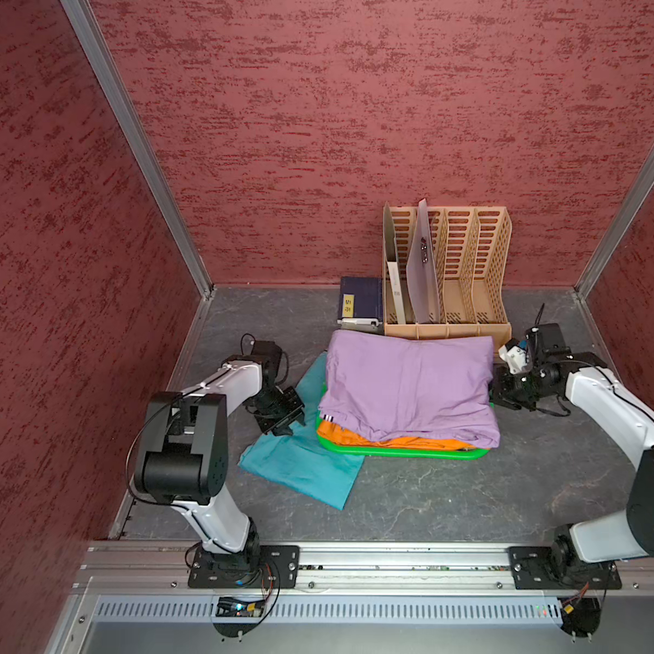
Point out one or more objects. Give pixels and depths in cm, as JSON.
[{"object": "dark blue book", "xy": [359, 296], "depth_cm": 120.1}, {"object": "white booklet in organizer", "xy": [396, 290], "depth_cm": 92.4}]
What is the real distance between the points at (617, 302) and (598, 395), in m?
0.67
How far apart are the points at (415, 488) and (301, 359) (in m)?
0.44
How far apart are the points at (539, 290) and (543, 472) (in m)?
0.57
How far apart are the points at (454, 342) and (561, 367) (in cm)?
29.4
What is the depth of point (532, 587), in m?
0.73
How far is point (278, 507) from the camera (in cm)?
82.7
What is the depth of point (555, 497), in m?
0.85
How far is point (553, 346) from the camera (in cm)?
71.1
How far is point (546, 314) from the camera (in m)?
1.18
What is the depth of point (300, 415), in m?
0.85
